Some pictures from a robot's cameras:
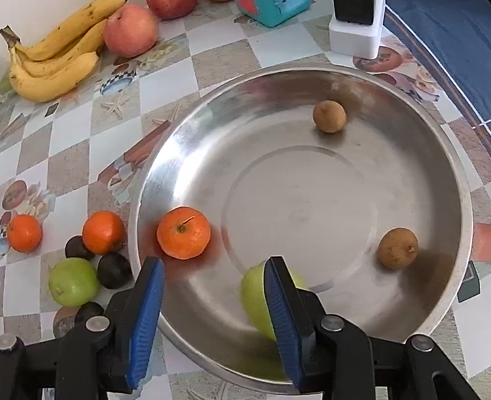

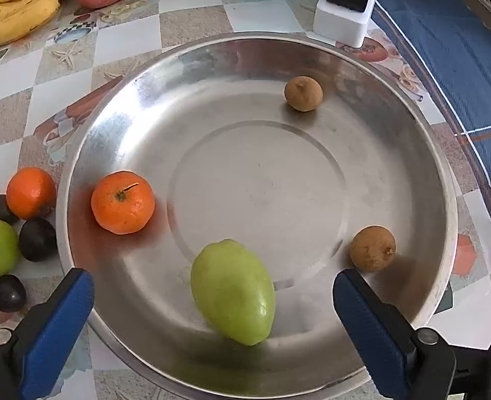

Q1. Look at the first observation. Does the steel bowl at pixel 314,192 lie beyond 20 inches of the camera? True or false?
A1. false

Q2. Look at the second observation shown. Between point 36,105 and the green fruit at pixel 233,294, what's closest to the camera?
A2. the green fruit at pixel 233,294

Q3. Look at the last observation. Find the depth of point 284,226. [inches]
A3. 7.3 inches

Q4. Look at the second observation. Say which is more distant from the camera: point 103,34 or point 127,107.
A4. point 103,34

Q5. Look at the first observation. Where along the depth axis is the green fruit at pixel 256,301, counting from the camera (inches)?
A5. 6.8 inches

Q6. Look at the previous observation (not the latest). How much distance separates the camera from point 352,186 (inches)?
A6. 8.6 inches

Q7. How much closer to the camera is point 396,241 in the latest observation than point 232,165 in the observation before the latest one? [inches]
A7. 3.0 inches

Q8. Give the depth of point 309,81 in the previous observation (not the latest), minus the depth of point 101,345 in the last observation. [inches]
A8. 3.2 inches

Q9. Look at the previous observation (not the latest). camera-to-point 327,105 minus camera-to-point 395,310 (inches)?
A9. 2.1 inches

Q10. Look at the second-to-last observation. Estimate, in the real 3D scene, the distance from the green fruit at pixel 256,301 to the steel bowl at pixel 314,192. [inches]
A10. 3.7 inches

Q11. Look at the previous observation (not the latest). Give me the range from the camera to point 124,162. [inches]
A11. 11.1 inches

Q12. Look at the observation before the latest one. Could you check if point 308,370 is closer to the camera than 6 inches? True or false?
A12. true

